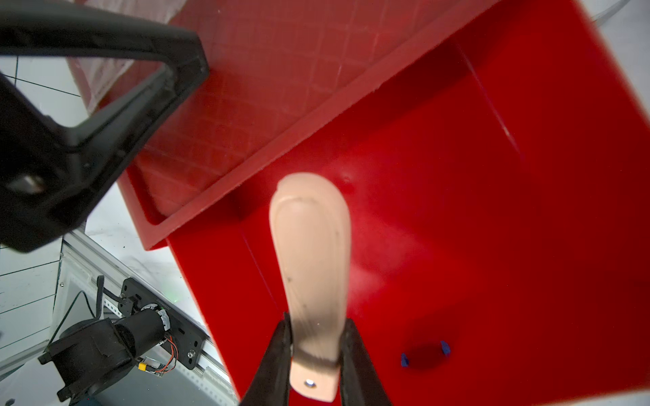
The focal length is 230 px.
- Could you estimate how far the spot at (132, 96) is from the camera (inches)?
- 3.5 in
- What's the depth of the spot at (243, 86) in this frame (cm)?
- 9.3 cm
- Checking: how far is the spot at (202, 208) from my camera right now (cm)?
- 9.9 cm
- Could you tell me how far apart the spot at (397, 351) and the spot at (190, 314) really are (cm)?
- 39.7 cm
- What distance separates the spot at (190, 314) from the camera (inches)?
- 15.7 in
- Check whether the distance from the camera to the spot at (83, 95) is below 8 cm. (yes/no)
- No
